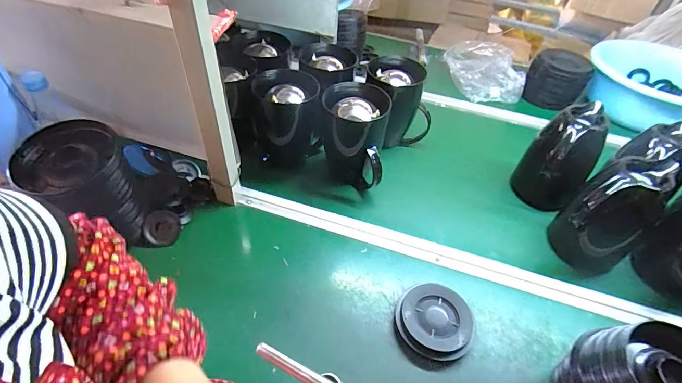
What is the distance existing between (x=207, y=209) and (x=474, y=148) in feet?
2.132

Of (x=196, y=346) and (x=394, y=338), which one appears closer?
(x=196, y=346)

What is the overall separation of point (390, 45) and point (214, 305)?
1053 millimetres

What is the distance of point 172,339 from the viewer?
0.306 metres

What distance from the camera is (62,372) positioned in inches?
8.77

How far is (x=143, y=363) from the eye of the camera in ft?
0.943

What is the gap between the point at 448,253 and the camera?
68.2 cm

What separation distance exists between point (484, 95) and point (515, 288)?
24.34 inches

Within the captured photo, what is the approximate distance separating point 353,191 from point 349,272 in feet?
0.620

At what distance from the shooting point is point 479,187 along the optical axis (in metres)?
0.840

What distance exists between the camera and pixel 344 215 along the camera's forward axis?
2.401ft

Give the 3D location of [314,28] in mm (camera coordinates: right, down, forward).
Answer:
(-74, -455, 1027)

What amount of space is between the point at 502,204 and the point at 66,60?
0.888 meters

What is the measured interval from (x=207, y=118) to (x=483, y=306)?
0.573 meters

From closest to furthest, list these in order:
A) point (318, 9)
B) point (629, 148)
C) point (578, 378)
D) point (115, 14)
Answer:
point (578, 378), point (115, 14), point (629, 148), point (318, 9)

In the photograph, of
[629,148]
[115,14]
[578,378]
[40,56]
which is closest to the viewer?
[578,378]

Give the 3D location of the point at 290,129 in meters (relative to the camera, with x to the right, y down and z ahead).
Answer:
(-0.105, -0.128, 0.761)

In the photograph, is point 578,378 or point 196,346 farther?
point 578,378

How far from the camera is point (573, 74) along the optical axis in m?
1.023

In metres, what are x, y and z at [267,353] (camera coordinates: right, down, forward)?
(-0.096, 0.211, 0.478)

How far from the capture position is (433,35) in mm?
1792

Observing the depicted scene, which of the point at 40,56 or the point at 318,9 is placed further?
the point at 318,9

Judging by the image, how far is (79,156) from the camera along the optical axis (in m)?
0.545
